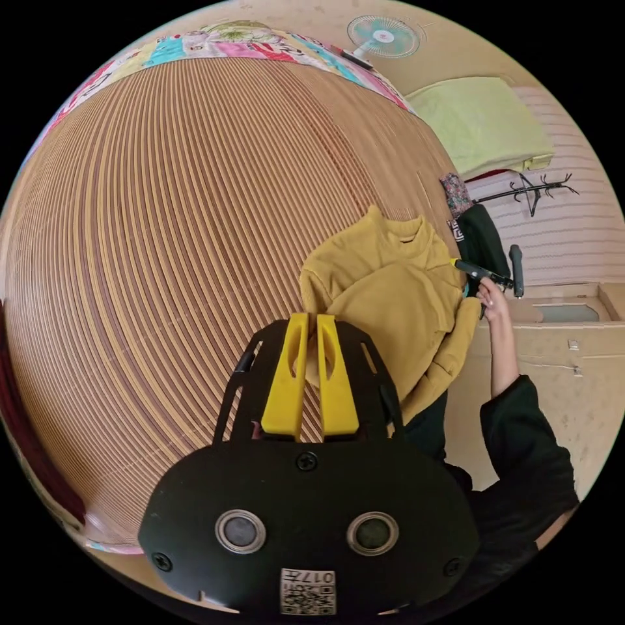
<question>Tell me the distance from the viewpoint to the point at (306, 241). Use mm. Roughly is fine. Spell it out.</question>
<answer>two hundred four millimetres</answer>
